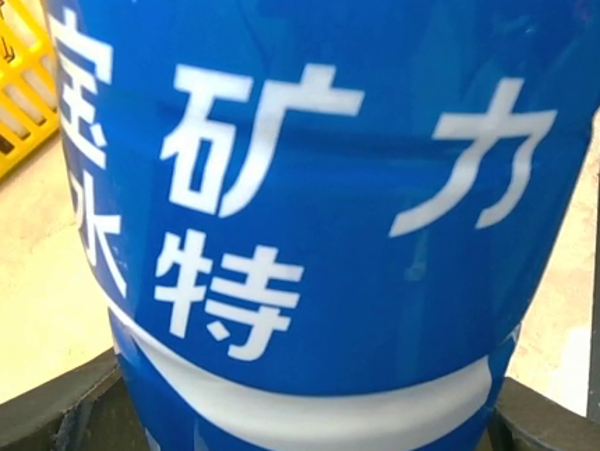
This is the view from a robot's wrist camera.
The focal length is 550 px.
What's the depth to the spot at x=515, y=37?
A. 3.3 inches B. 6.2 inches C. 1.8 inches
C
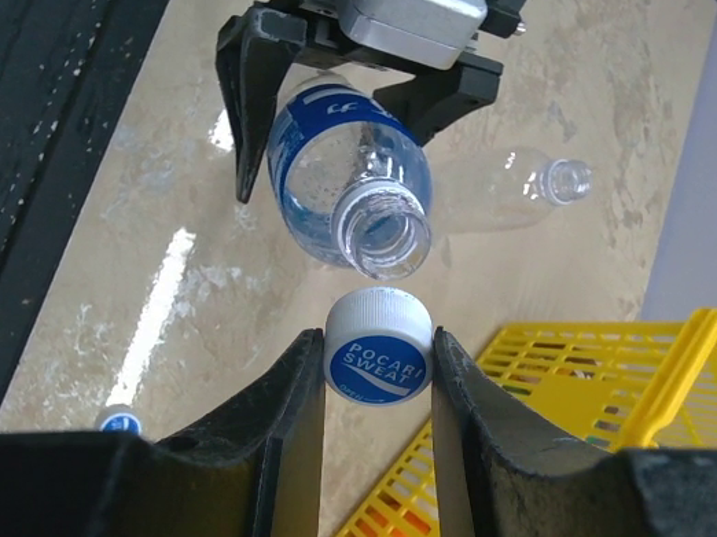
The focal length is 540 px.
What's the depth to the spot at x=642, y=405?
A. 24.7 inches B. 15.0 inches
B
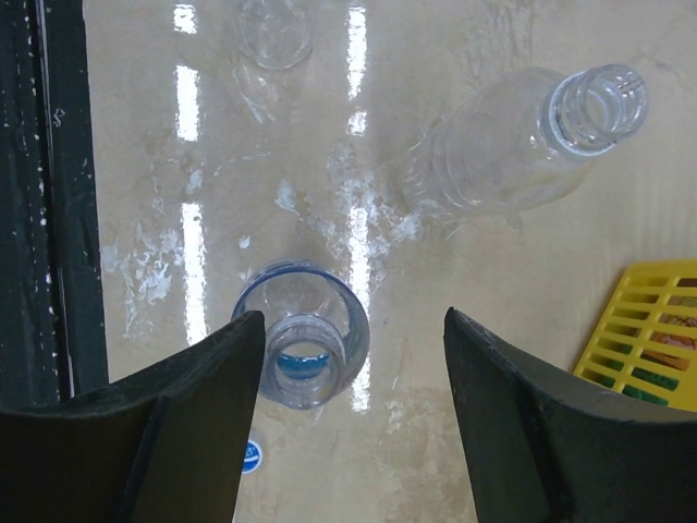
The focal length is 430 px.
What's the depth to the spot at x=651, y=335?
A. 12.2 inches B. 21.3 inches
A
